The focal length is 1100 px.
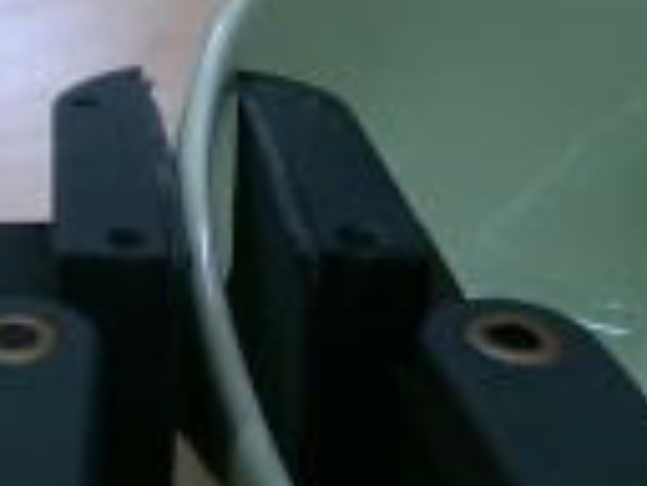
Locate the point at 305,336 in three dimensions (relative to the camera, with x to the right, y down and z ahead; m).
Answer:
(-0.002, 0.006, 0.077)

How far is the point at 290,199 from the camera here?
0.083 m

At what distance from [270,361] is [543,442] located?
24 millimetres

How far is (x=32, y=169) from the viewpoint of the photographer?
31.6 centimetres

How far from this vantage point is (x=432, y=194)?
0.166 m

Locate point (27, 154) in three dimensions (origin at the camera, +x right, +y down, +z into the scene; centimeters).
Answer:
(-8.9, -2.6, 32.1)

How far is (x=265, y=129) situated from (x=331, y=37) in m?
0.043

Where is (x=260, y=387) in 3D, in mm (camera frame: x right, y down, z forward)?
(-5, 11, 87)

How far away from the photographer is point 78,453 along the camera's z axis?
62mm

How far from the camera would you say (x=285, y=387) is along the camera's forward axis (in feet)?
0.265

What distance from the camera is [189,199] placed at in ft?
0.291

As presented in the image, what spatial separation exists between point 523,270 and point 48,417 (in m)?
0.118

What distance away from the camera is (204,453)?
0.272 ft

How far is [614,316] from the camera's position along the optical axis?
0.570 feet

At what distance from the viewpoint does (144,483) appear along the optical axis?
3.21 inches

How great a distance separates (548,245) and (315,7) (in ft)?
0.204
